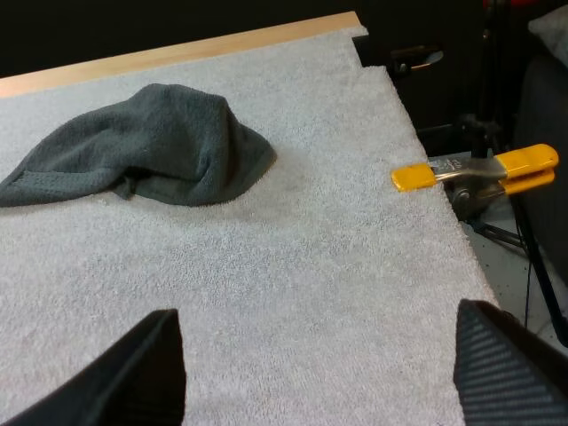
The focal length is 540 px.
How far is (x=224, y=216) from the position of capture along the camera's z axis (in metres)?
0.449

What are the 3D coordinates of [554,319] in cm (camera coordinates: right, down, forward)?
(47.1, 17.8, 97.6)

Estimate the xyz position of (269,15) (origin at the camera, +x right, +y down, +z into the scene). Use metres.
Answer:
(-0.033, -0.313, 0.828)

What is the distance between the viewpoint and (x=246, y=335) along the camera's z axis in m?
0.365

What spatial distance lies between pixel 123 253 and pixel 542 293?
0.842 m

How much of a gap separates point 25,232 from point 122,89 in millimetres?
205

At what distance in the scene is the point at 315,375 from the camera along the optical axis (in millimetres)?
340

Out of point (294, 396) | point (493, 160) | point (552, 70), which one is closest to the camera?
point (294, 396)

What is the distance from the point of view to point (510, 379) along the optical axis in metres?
0.091

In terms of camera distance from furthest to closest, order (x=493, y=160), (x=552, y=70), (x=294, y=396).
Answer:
(x=552, y=70)
(x=493, y=160)
(x=294, y=396)

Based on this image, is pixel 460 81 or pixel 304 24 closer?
pixel 304 24

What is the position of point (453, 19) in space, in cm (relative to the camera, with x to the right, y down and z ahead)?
(26.8, -33.4, 90.1)

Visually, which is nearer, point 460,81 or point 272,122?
point 272,122

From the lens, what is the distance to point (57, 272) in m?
0.425

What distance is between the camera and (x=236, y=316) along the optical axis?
14.86 inches

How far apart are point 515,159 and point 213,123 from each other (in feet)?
0.860

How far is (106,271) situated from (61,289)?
0.034 metres

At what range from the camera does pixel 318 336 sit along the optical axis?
360mm

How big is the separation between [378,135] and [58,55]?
60.0cm

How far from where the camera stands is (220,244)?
42.8 cm

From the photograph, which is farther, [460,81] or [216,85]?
[460,81]

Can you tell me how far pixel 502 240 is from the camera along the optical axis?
1.094m

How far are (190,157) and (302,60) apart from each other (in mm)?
192
